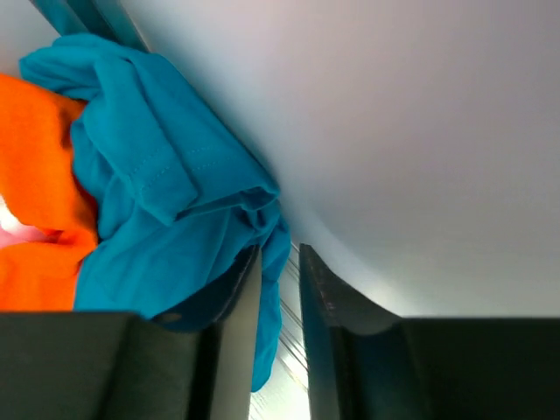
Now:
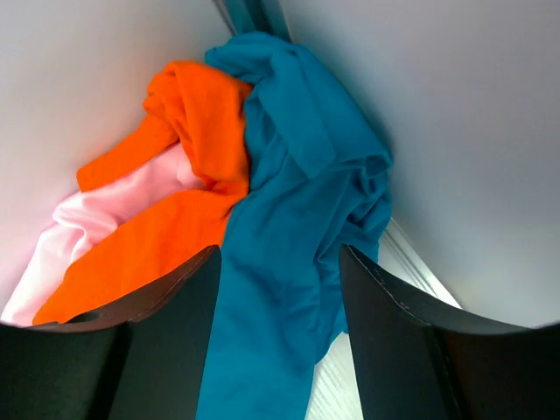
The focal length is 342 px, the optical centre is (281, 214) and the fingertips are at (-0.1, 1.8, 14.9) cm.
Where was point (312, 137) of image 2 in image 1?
[159, 175]
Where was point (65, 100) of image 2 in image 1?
out of view
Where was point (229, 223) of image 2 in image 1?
[78, 282]
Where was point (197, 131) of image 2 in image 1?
[3, 168]
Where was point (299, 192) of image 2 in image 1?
[163, 238]
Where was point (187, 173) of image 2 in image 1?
[14, 221]
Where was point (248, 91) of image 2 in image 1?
[77, 110]
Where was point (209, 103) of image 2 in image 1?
[15, 130]
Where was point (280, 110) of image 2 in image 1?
[108, 138]
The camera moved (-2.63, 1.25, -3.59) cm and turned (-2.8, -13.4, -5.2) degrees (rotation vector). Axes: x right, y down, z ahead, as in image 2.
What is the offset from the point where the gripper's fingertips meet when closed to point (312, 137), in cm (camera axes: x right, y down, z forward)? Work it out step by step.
Same point in image 1: (159, 175)
Lens distortion: small
With the camera's turn undone = (159, 175) rotated by (2.8, 13.4, 5.2) degrees = (248, 153)
Parallax in x = 248 - 312 = -64 px
Pixels from centre = 248 - 281 = -33 px
Depth = (focal length * move right - pixels from centre * move ahead) / parallax = (342 * (-2.63) - (-33) * (-3.59)) / (-64) = (-899.46 - 118.47) / (-64) = -1017.93 / (-64) = 15.9 cm
Right of the camera = (x - centre x) * depth / focal length = (312 - 281) * 15.9 / 342 = 1.4 cm
Down from the camera = (y - centre y) * depth / focal length = (137 - 214) * 15.9 / 342 = -3.6 cm
Offset = (right, down, depth) - fingertips = (1.4, -3.6, 15.9) - (-0.1, 1.8, 14.9) = (1.5, -5.4, 1.0) cm
Between the fingers? no
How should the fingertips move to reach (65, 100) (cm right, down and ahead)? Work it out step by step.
Same point in image 1: out of view, so can't triangulate
Estimated depth: about 20.6 cm
Right of the camera: about -13.2 cm
Down from the camera: about -7.0 cm
Offset = (right, down, depth) - fingertips = (-13.2, -7.0, 20.6) - (-0.1, 1.8, 14.9) = (-13.1, -8.8, 5.7) cm
Between the fingers? no
